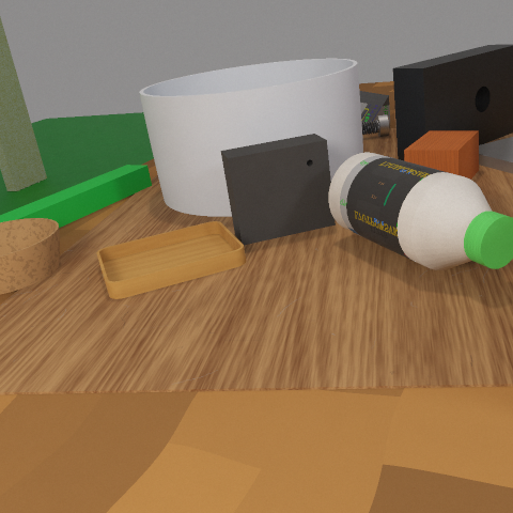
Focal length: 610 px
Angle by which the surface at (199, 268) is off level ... 90 deg
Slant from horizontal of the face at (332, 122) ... 90 deg
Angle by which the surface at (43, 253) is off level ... 77 deg
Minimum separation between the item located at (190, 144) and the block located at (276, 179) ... 2.8 centimeters
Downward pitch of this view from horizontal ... 22 deg
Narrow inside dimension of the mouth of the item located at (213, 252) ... 7.0 centimeters
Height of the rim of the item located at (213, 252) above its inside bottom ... 1.0 centimeters
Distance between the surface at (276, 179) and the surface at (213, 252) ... 7.1 centimeters
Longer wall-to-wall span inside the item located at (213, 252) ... 9.2 centimeters
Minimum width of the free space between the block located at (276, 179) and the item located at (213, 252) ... 0.6 centimeters
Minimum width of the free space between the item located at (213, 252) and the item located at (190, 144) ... 4.3 centimeters
